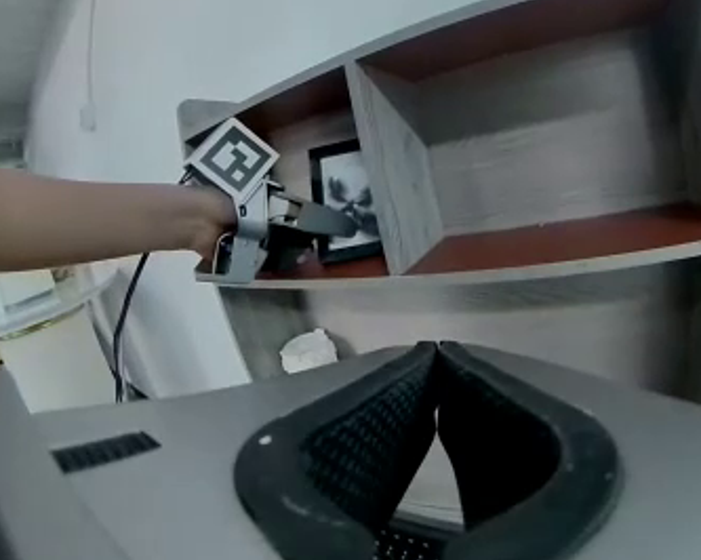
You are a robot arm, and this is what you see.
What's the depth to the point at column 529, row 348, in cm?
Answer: Approximately 38.5 cm.
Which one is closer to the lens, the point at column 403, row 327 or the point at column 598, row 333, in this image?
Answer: Looks like the point at column 598, row 333.
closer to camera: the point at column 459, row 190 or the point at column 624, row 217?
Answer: Closer: the point at column 624, row 217
